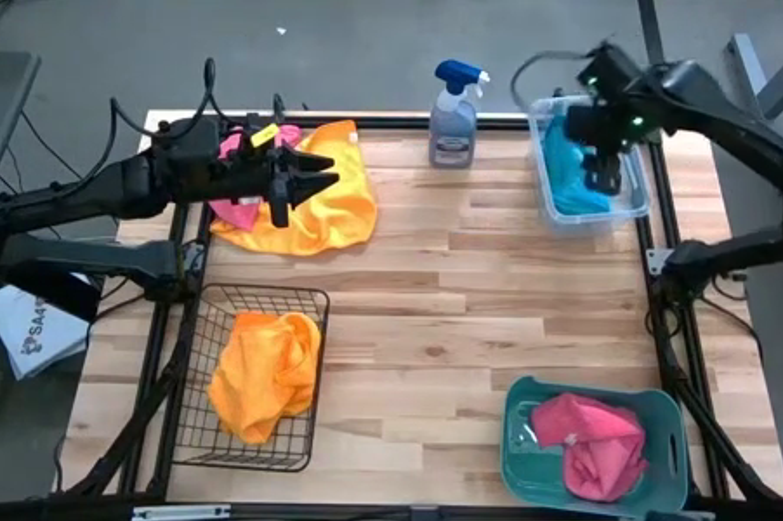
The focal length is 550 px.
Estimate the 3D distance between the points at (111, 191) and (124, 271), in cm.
24.0
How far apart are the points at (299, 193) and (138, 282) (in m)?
0.362
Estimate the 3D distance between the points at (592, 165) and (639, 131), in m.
0.088
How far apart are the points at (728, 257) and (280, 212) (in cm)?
64.9
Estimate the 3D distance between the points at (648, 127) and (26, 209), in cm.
81.0
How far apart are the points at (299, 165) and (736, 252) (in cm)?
64.2
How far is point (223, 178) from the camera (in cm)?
71.6
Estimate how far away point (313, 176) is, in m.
0.748
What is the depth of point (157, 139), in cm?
64.0
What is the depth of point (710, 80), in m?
0.682
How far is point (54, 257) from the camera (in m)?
0.794
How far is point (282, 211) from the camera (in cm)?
68.7
